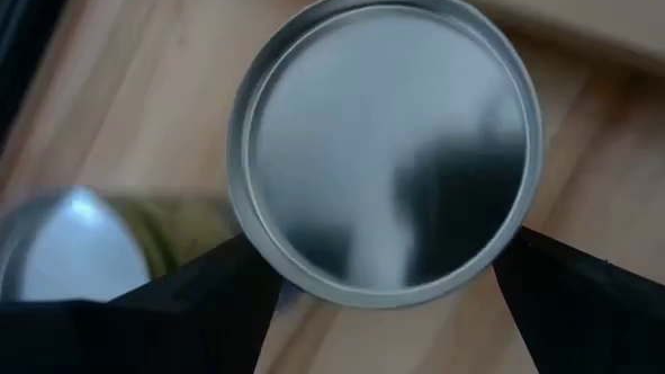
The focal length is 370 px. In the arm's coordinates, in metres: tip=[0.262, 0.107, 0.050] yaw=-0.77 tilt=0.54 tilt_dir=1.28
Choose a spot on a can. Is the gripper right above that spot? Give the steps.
Can: pixel (388, 183)
Where the gripper would land: (396, 238)
Offset right in the image ≈ 0.005 m (measured in the arm's xy plane; from this camera angle, the point appears left of the landing spot)
Offset up in the image ≈ 0.013 m
Image right, in the arm's axes = (cos(yaw), sin(yaw)) = (cos(-0.77), sin(-0.77)) = (0.718, -0.696)
Image up, in the arm's axes = (-sin(yaw), cos(yaw)) = (0.696, 0.718)
Move = offset right × image right + offset up × image up = 0.005 × (0.718, -0.696) + 0.013 × (0.696, 0.718) = (0.013, 0.006) m
Goal = tip + move = (0.262, 0.107) + (0.013, 0.006) = (0.275, 0.113) m
Length of the move = √(0.013² + 0.006²) = 0.014 m
Lined up (within 0.02 m)? 0.014 < 0.02, so yes
